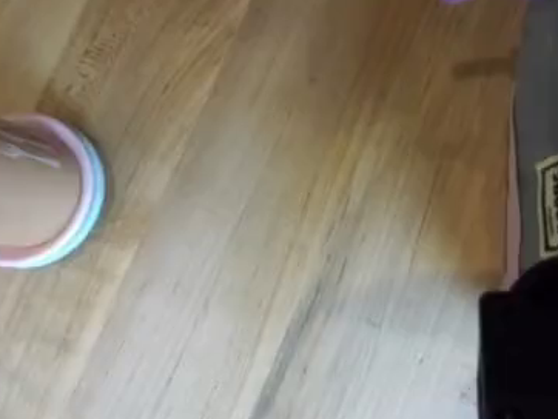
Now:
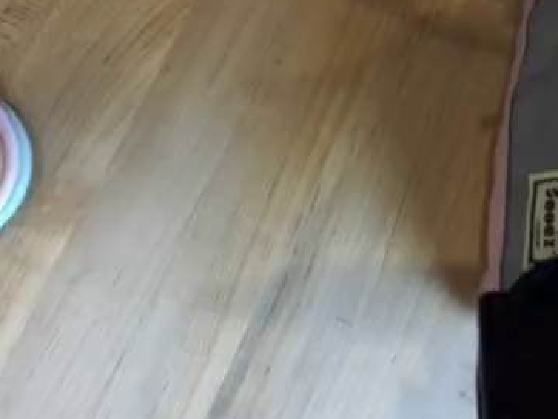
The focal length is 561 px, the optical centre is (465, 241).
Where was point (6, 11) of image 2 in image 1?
[86, 53]
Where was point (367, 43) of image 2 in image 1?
[392, 56]
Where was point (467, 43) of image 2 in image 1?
[489, 48]
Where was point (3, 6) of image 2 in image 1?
[83, 50]
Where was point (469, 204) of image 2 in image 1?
[493, 206]
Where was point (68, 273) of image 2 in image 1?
[135, 282]
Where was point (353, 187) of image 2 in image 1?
[381, 194]
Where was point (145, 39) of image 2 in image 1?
[196, 69]
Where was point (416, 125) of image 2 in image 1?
[440, 131]
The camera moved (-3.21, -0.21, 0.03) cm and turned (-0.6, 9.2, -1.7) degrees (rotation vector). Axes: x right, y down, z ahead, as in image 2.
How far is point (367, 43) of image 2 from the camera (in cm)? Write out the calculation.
In image 1: (392, 56)
Lens distortion: small
With the camera's turn undone = (392, 56) rotated by (0.6, -9.2, 1.7) degrees = (303, 39)
Disparity in x = 303 - 367 = -64 px
Pixels from centre = 303 - 465 = -162 px
Depth = (focal length * move right - pixels from centre * move ahead) / disparity = (561 * (-3.21) - (-162) * 0.03) / (-64) = (-1800.81 - (-4.86)) / (-64) = -1795.95 / (-64) = 28.1 cm
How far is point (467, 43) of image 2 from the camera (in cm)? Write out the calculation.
In image 1: (489, 48)
Lens distortion: small
With the camera's turn undone = (489, 48) rotated by (0.6, -9.2, 1.7) degrees = (404, 40)
Disparity in x = 404 - 467 = -63 px
Pixels from centre = 404 - 465 = -61 px
Depth = (focal length * move right - pixels from centre * move ahead) / disparity = (561 * (-3.21) - (-61) * 0.03) / (-63) = (-1800.81 - (-1.83)) / (-63) = -1798.98 / (-63) = 28.6 cm
